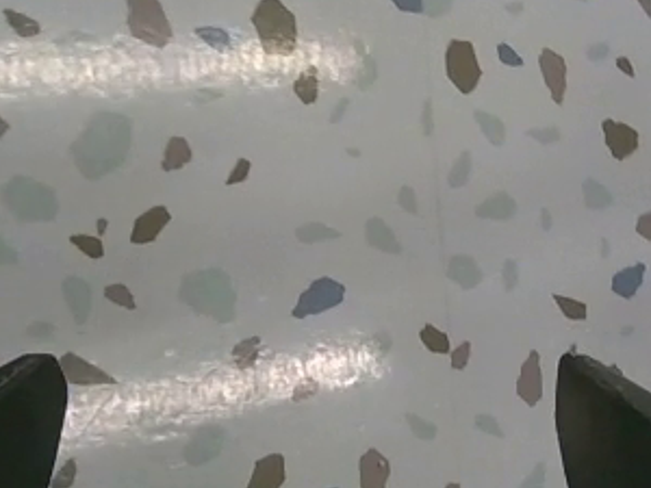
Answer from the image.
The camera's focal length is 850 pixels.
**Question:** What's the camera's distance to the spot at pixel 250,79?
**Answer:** 0.267 m

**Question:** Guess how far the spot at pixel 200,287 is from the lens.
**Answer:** 0.264 m

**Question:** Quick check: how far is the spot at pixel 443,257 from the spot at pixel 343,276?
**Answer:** 0.039 m

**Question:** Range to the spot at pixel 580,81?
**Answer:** 0.320 m

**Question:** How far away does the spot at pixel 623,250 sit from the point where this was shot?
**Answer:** 0.334 m

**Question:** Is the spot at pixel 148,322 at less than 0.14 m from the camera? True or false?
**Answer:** false

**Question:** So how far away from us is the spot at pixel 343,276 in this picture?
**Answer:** 0.284 m

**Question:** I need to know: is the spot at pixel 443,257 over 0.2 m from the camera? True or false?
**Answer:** true

